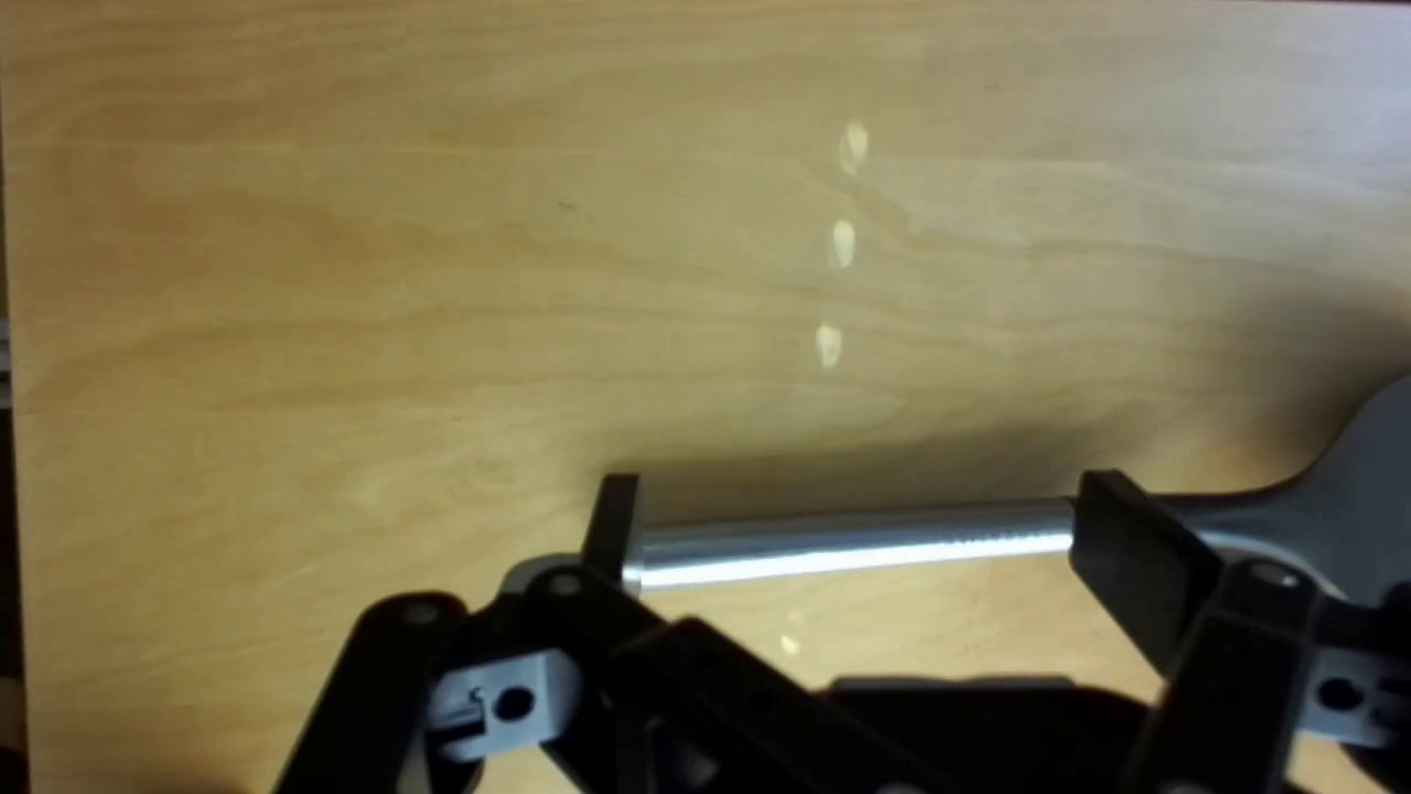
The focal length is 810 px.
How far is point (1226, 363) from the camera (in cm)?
28.9
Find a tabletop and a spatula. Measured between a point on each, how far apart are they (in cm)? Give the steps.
Tabletop: pixel (442, 275), depth ≈ 26.3 cm
Spatula: pixel (861, 540), depth ≈ 26.1 cm
Difference in the image plane ≈ 16.1 cm
Depth difference = 26.3 - 26.1 = 0.2 cm
Distance = sqrt(difference in the image plane^2 + depth difference^2) = sqrt(16.1^2 + 0.2^2) = 16.1 cm
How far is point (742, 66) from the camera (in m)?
0.27
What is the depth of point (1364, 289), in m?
0.29
